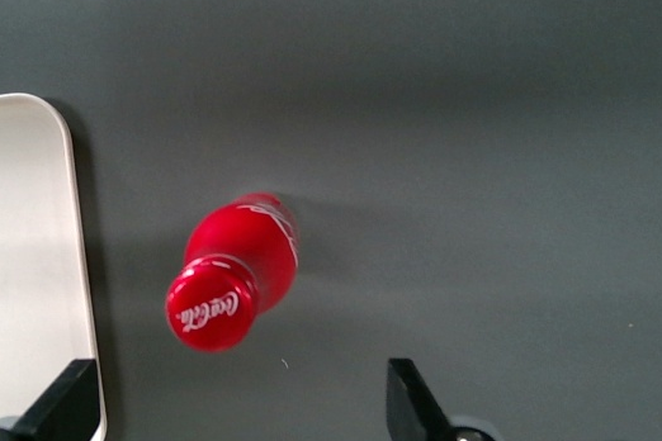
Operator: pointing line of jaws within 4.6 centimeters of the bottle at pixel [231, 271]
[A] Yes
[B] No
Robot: A
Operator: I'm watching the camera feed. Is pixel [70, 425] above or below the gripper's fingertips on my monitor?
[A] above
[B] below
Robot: B
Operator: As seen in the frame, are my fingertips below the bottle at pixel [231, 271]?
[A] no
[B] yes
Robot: B
